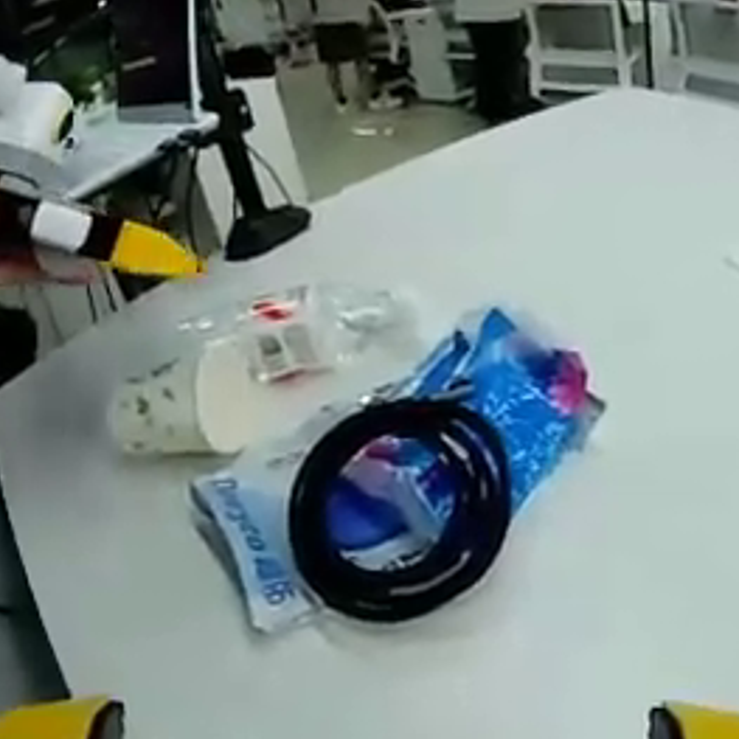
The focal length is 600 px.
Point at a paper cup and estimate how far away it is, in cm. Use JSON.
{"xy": [203, 403], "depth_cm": 34.4}
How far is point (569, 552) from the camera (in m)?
0.276
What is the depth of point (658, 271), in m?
0.440
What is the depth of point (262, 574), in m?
0.283
